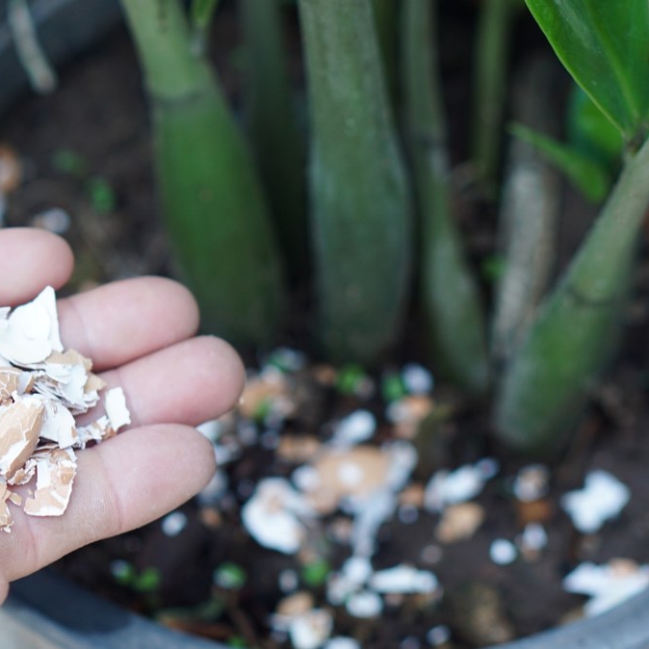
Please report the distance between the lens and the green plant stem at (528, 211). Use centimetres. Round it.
51 cm
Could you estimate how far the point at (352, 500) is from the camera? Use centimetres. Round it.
51 cm
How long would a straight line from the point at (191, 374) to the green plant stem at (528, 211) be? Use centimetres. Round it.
14 cm
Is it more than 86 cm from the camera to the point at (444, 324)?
no
